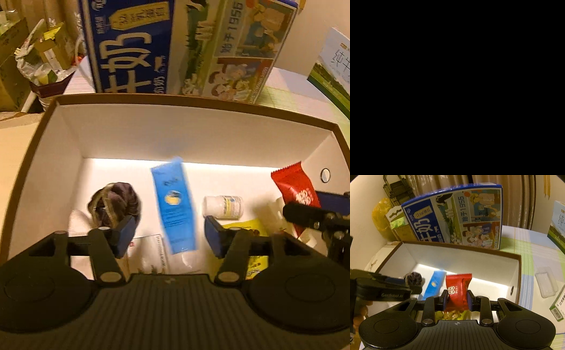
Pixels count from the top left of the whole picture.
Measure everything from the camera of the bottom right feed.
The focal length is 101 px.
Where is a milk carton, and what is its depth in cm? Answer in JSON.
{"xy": [457, 219], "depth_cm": 25.6}
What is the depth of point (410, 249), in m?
0.31
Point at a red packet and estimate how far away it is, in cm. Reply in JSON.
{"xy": [458, 291], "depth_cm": 13.4}
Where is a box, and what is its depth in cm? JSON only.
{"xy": [519, 269], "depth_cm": 14.8}
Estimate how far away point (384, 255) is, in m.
1.06
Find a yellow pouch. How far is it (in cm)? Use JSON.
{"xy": [453, 315], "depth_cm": 21.5}
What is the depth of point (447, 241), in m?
0.32
